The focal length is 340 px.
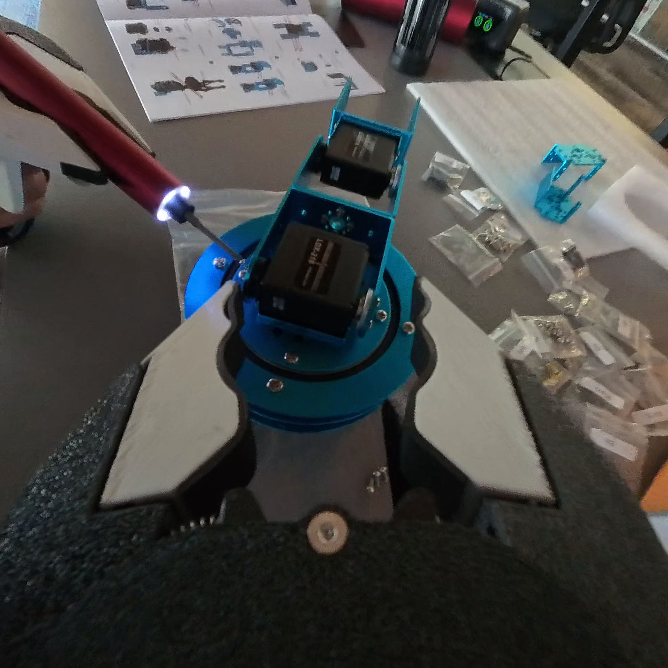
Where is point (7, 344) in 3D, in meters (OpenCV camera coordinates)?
(-0.201, 0.006, 0.209)

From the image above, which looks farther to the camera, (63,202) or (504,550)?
(63,202)

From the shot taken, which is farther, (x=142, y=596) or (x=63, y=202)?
(x=63, y=202)

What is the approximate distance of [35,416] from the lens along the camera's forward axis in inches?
7.65

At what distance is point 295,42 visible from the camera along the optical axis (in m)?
0.437

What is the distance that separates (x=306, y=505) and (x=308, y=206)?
0.533 feet

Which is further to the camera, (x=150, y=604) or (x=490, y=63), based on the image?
(x=490, y=63)

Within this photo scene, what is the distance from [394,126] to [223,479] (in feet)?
1.414

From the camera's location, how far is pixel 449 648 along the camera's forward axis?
0.043m

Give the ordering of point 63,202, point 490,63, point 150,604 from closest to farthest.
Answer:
point 150,604 < point 63,202 < point 490,63

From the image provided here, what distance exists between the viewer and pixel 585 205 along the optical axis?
0.365 metres

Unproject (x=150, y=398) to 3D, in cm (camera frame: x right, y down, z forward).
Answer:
(-4.2, 1.5, 8.0)

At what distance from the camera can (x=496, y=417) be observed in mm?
76

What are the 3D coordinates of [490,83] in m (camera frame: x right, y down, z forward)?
(0.223, -0.358, 0.466)

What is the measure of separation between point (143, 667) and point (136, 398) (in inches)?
2.00

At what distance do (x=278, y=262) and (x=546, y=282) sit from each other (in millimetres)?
266

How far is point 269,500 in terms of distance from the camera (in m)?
0.194

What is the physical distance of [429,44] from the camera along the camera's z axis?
0.426m

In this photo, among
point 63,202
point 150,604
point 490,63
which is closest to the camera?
point 150,604

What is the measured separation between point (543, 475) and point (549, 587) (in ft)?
0.070

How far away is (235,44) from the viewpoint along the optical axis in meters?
0.411

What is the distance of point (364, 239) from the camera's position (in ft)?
0.586
